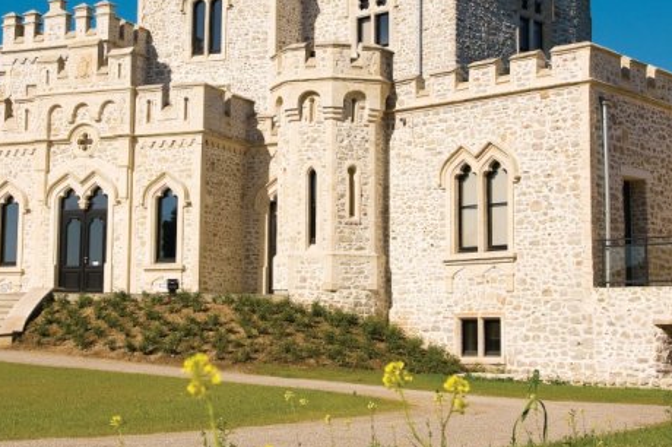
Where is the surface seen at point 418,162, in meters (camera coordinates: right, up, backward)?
(2.02, 1.50, -29.46)

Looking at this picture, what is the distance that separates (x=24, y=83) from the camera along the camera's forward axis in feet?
127

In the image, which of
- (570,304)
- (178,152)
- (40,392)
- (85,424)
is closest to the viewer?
(85,424)

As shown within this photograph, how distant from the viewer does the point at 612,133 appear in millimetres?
26634

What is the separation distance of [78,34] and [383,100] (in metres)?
12.5

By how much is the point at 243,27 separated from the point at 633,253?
15514mm

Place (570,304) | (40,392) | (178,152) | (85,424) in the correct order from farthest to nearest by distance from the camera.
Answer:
1. (178,152)
2. (570,304)
3. (40,392)
4. (85,424)

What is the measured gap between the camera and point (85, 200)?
3296cm

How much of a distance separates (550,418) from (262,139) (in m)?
19.4

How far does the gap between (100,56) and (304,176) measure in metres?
8.51

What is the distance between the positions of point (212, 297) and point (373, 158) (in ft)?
17.3

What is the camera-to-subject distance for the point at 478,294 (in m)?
28.0

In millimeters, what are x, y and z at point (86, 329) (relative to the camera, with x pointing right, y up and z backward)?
(-5802, -2467, -27728)

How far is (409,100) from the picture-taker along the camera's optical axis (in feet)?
97.5

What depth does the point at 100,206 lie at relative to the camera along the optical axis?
108 ft

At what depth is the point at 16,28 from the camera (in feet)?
129

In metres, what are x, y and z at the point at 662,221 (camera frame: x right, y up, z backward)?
(7.47, 0.07, -27.89)

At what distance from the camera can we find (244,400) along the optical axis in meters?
17.2

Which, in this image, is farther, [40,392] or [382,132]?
[382,132]

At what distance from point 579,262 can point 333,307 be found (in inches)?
244

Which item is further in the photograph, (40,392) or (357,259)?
(357,259)

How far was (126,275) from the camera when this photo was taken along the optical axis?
32.4 metres
